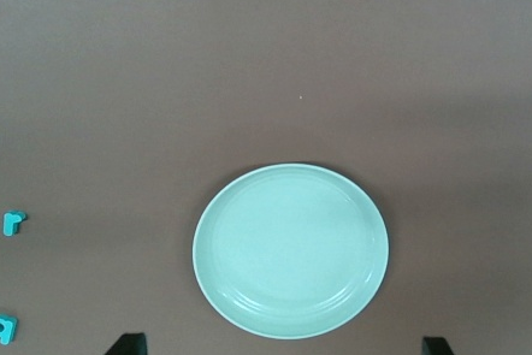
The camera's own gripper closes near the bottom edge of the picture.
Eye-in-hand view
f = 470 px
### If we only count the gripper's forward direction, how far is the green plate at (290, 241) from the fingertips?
That'd be 326 millimeters.

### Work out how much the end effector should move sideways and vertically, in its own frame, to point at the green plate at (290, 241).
Move the gripper 17 millimeters to the left and 46 millimeters down.

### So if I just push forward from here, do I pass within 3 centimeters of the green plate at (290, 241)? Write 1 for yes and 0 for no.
0

